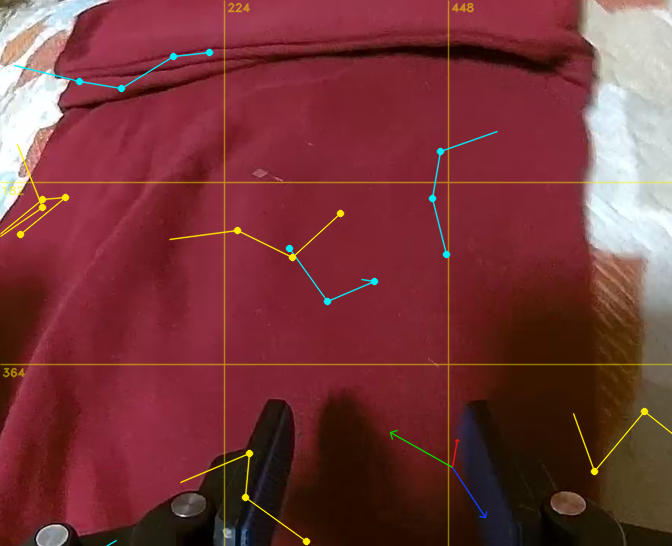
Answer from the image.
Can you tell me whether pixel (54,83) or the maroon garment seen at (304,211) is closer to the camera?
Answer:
The maroon garment seen at (304,211) is closer to the camera.
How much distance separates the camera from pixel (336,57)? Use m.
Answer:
Around 0.255 metres.
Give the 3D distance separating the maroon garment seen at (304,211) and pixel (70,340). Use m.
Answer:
Best guess: 0.107 metres.
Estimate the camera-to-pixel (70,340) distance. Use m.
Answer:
Looks like 0.161 metres.
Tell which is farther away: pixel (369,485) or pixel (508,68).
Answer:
Pixel (508,68) is farther.
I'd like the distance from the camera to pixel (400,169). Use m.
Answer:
The camera is 0.198 metres from pixel (400,169).
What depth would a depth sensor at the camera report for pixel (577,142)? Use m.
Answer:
Its depth is about 0.199 metres.
